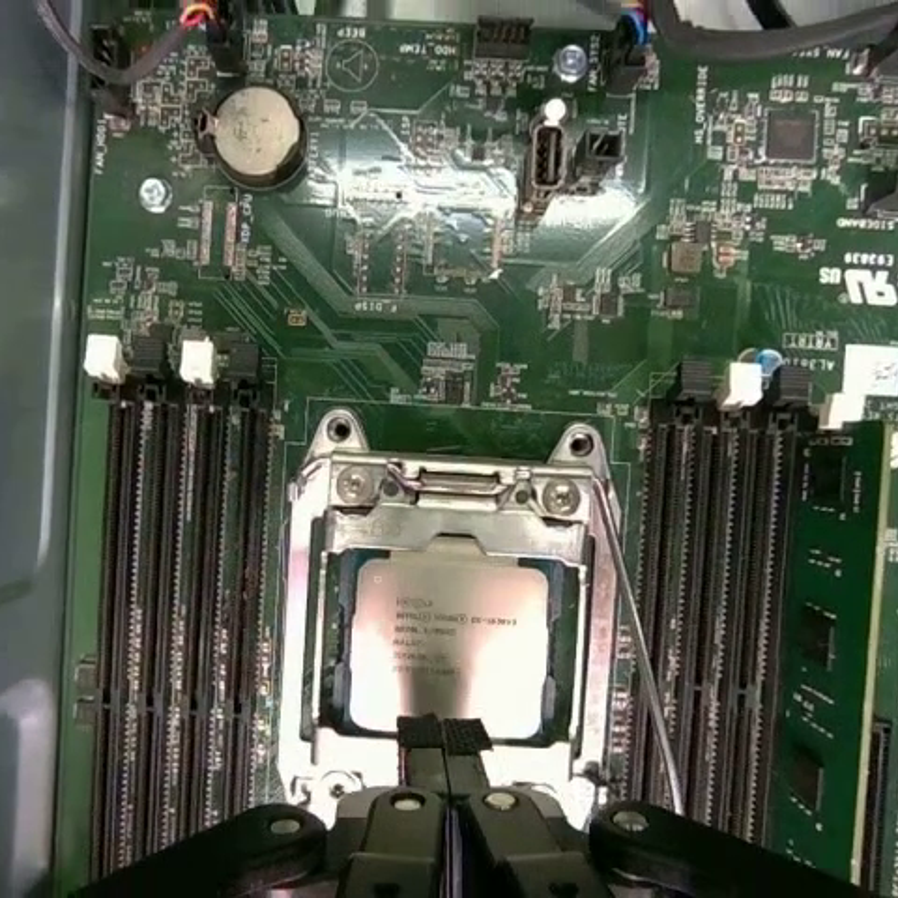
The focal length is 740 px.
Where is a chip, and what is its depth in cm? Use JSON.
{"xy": [790, 141], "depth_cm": 16.9}
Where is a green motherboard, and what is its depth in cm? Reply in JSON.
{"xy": [756, 225], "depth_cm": 17.0}
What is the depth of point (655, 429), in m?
0.17
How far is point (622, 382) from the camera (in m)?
0.17
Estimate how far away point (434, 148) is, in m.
0.17
